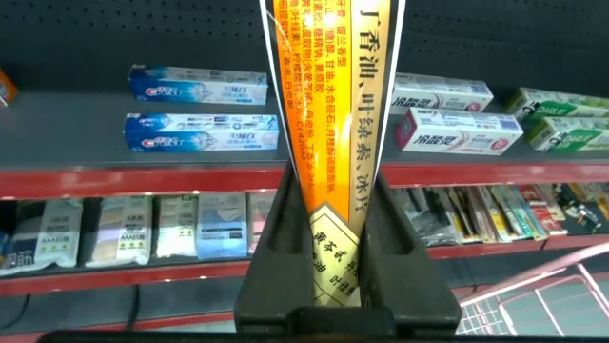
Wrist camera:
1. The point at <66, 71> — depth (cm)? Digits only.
48.6
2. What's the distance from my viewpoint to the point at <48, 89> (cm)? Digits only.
46.0
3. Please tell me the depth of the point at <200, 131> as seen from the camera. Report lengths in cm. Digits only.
41.5
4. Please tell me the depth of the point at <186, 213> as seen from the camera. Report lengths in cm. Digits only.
79.7
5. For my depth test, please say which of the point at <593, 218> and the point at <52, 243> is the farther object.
point at <593, 218>
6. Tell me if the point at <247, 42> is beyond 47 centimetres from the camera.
Yes.
